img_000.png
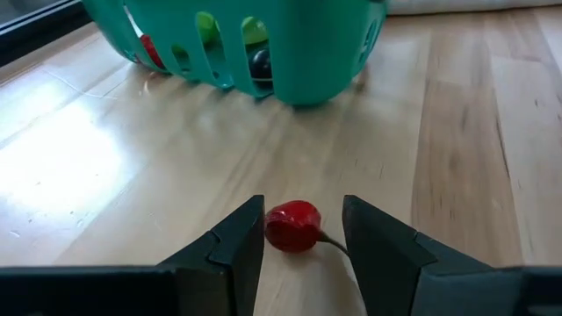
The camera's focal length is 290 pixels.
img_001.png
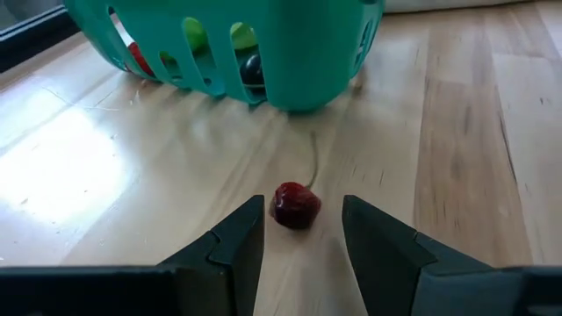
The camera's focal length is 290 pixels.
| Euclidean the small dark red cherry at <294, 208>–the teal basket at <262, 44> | 0.075 metres |
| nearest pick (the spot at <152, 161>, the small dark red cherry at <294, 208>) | the small dark red cherry at <294, 208> |
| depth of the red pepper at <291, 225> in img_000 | 0.108 metres |
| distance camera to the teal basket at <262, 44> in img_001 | 0.130 metres |
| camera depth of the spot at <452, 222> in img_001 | 0.121 metres |
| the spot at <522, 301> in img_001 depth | 0.037 metres |
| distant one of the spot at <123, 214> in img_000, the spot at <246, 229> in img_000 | the spot at <123, 214> in img_000 |
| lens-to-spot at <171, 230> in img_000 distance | 0.126 metres |
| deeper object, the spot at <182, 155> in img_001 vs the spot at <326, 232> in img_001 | the spot at <182, 155> in img_001 |
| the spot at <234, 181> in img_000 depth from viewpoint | 0.144 metres |
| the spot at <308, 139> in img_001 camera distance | 0.160 metres |
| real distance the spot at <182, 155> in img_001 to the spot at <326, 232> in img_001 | 0.089 metres |
